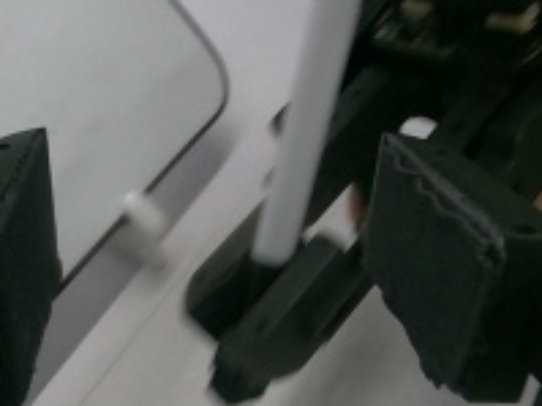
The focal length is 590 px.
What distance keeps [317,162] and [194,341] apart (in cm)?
12.2

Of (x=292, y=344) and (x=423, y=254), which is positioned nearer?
(x=423, y=254)

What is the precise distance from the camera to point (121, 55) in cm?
28.2

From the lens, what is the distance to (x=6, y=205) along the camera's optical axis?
81mm

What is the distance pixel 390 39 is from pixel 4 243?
139 mm

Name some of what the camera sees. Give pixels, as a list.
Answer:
- marker (309, 96)

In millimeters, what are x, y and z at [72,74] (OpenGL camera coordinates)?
(-89, 58, -258)

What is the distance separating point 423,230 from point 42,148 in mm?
67

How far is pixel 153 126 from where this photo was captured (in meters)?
0.282

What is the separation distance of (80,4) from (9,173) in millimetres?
211

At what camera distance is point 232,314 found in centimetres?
16.6

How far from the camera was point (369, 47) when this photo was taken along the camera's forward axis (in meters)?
0.190

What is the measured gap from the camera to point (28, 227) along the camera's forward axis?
9.0 centimetres

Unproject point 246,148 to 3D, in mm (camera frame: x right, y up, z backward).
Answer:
(-16, 32, -350)

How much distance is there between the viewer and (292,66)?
0.420m

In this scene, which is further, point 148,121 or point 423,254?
point 148,121

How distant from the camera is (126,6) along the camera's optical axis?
0.295 metres

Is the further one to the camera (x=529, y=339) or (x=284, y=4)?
(x=284, y=4)
